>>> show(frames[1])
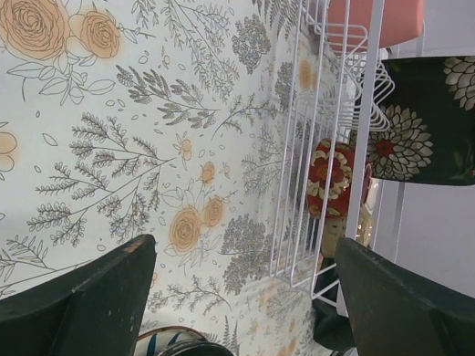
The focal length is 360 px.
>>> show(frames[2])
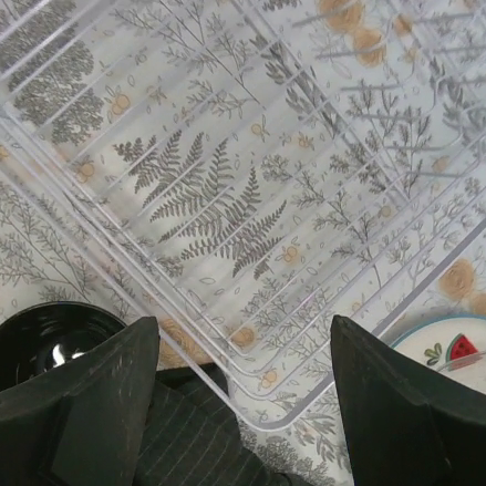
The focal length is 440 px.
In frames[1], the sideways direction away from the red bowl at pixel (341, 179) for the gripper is left.
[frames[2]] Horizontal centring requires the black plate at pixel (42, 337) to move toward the right.
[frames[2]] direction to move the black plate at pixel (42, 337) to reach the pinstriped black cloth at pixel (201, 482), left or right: right
